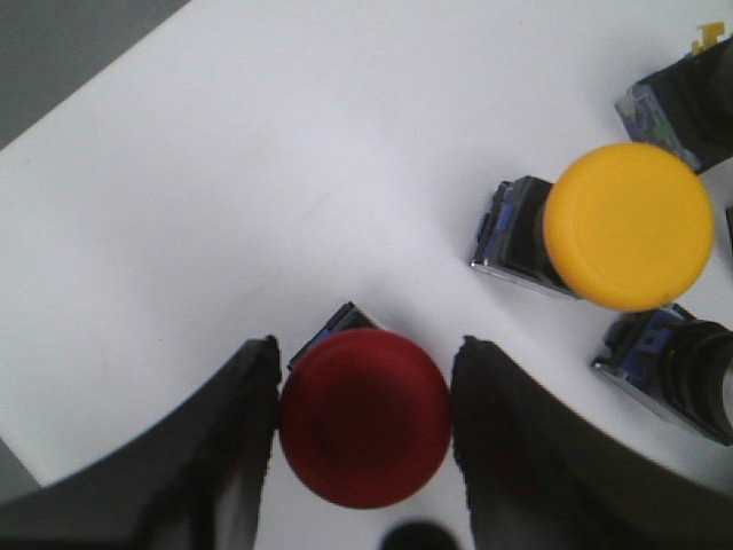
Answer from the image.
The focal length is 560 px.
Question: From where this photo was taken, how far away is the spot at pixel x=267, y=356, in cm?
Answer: The spot at pixel x=267, y=356 sits about 11.6cm away.

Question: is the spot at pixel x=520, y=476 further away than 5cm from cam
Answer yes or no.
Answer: Yes

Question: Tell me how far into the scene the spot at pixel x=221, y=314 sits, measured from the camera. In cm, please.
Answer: Maybe 19.4cm.

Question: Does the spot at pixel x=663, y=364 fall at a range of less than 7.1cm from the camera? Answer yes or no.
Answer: No

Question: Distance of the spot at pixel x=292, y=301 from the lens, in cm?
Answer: 19.6cm, roughly.

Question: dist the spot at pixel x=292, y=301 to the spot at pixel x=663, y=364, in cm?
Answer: roughly 11.8cm

